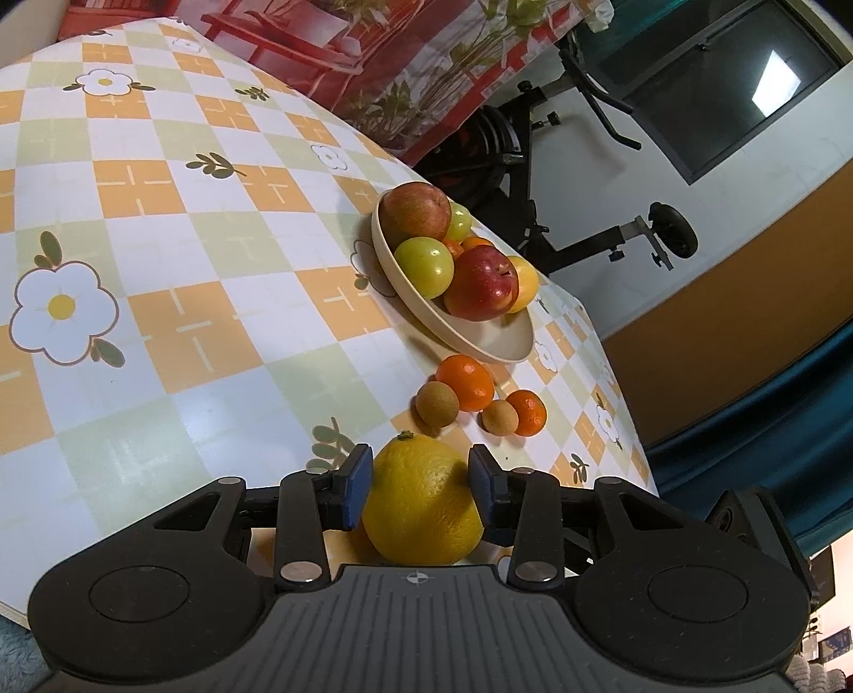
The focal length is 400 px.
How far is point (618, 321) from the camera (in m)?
1.439
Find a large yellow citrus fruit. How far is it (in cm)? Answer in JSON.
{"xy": [419, 518], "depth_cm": 14.1}
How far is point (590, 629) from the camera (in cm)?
4.5
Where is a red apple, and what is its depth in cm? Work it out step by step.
Pixel: (481, 292)
Edge pixels: (470, 320), (498, 250)
Apparent size = √((498 − 470)² + (320 − 250)²) = 75 px
Real size ≈ 6.2 cm
Depth = focal length × real size / apparent size = 400 × 6.2 / 75 = 33.1 cm
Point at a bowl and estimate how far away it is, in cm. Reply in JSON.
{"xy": [501, 340], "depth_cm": 37.4}
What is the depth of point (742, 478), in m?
0.561
